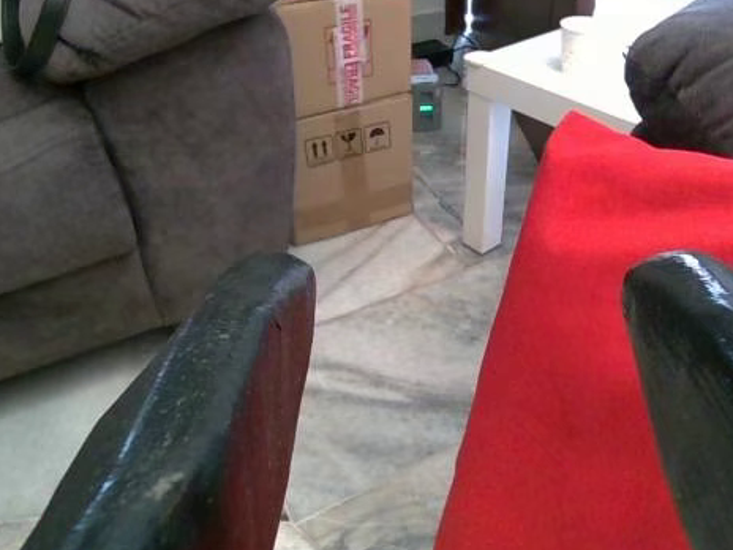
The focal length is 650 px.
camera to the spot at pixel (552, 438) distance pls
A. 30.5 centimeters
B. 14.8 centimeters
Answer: A. 30.5 centimeters
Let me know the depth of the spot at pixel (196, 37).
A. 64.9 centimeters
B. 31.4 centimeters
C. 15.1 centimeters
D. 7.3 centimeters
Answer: A. 64.9 centimeters
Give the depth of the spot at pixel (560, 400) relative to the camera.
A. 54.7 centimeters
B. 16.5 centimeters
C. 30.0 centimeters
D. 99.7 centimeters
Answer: C. 30.0 centimeters
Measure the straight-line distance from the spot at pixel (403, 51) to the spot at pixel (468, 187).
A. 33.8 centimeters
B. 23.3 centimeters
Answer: B. 23.3 centimeters
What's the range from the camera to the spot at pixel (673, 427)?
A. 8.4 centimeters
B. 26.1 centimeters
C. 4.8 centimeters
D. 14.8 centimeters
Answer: A. 8.4 centimeters
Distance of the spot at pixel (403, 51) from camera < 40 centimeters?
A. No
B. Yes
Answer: A. No
